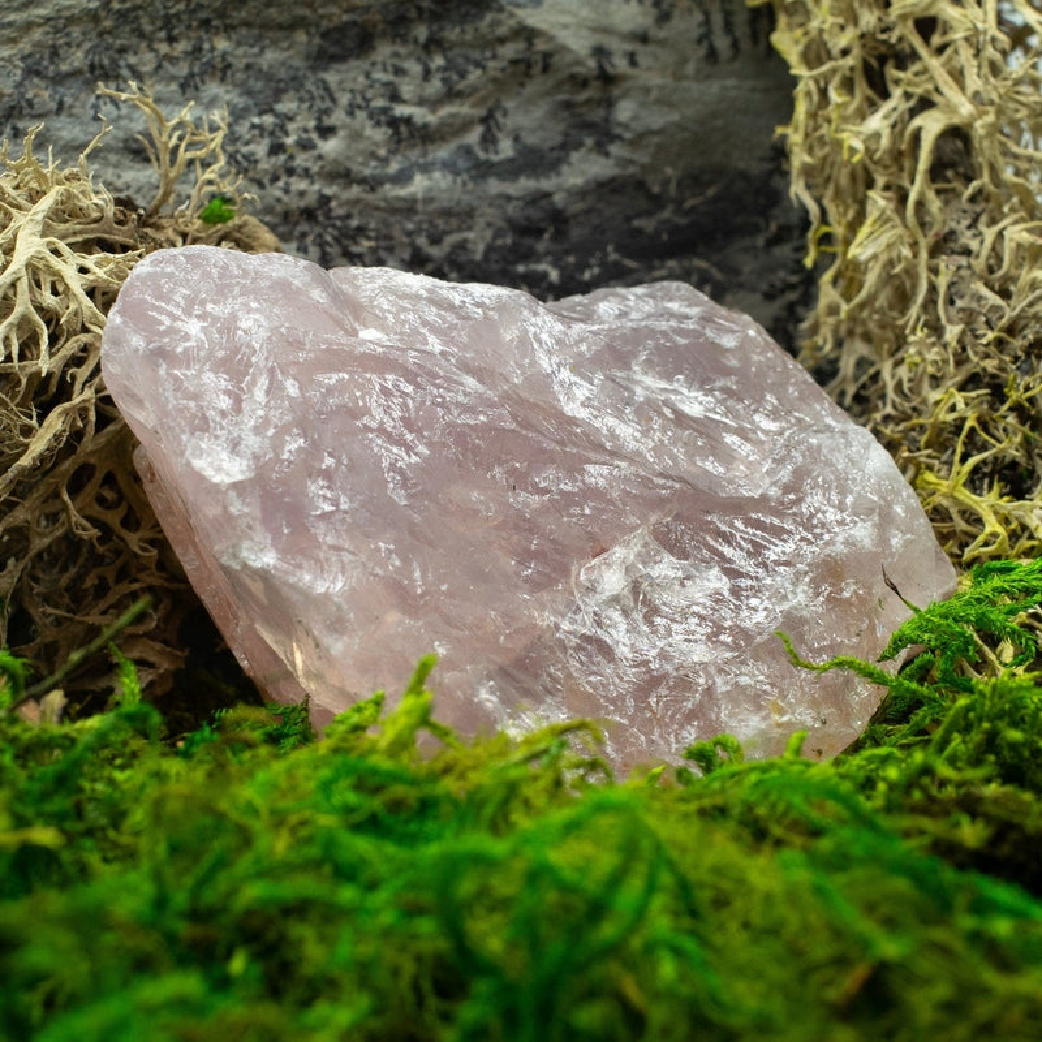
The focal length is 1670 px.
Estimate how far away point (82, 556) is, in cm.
21.1
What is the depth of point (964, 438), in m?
0.24
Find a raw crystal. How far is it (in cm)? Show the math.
Pixel: (513, 500)
Edge pixels: (110, 390), (943, 591)
Span in pixels = √((943 − 110)² + (591 − 390)²) = 857 px
Actual span ≈ 10.0 cm
Depth = focal length × actual span / span in pixels = 1670 × 10.0 / 857 = 19.5 cm
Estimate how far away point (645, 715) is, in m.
0.19
